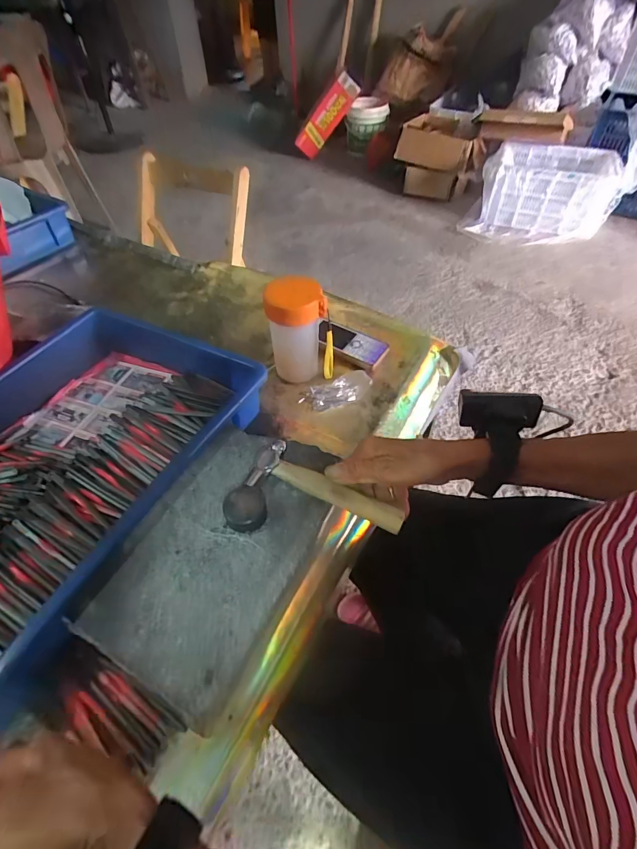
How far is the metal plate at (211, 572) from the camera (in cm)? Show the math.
Opposite edges: (264, 443), (119, 664)
Physical size ~ 23.9 cm
Size in the image = sqrt((264 - 119)**2 + (664 - 443)**2) = 264 px
Focal length ~ 410 px
Distance from the camera = focal length * physical size / size in the image = 410 * 23.9 / 264 = 37.1 cm
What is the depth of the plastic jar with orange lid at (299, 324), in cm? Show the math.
Opposite edges: (293, 276), (299, 384)
Physical size ~ 14.2 cm
Size in the image = sqrt((299 - 293)**2 + (384 - 276)**2) = 108 px
Distance from the camera = focal length * physical size / size in the image = 410 * 14.2 / 108 = 53.9 cm
